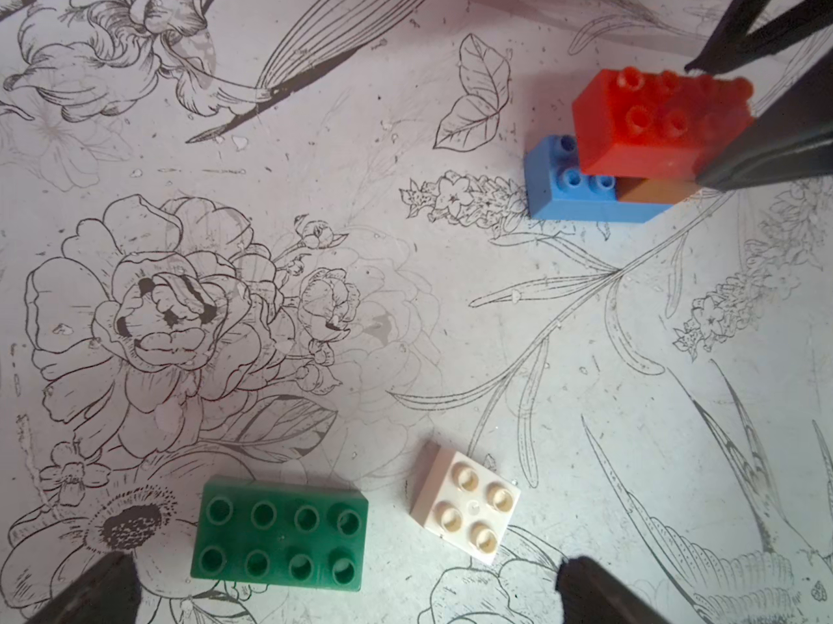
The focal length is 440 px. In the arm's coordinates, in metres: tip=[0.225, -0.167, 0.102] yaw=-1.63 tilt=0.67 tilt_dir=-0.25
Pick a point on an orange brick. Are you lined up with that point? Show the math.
Orange brick: at (654, 190)
Going straight down, the gripper lands at: (324, 512)
Gap right in the image ≈ 0.147 m
Gap up in the image ≈ 0.127 m
Image right, in the arm's axes = (cos(yaw), sin(yaw)) = (cos(-1.63), sin(-1.63)) = (-0.059, -0.998)
Image up, in the arm's axes = (-sin(yaw), cos(yaw)) = (0.998, -0.059)
Move = gap right * image right + gap up * image up = 0.147 * (-0.059, -0.998) + 0.127 * (0.998, -0.059) = (0.118, -0.154) m
New position = tip + move = (0.225, -0.167) + (0.118, -0.154) = (0.343, -0.321) m
Distance to move = sqrt(0.118^2 + (-0.154)^2) = 0.194 m
Lined up (within 0.02 m)? 0.194 >= 0.02, so no
